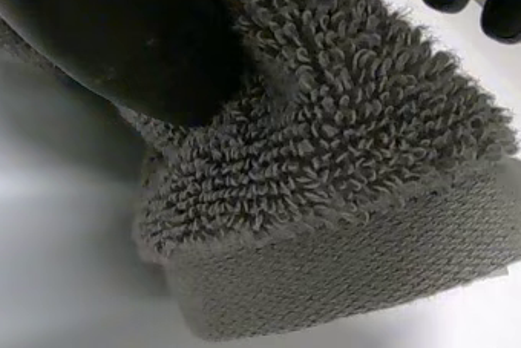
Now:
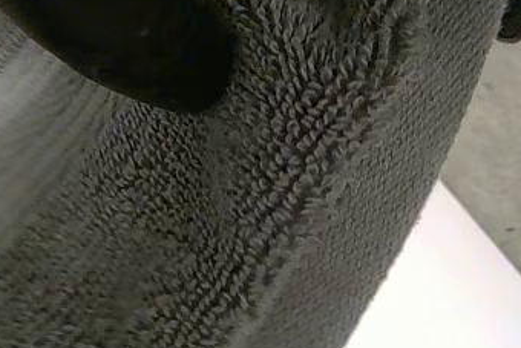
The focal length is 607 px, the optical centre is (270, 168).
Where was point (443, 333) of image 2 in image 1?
out of view
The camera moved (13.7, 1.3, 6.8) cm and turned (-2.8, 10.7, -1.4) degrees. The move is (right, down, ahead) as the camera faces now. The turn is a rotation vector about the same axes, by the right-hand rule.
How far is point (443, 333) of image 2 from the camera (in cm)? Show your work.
Same point in image 1: out of view, so can't triangulate
Depth by eye ≈ 39.1 cm
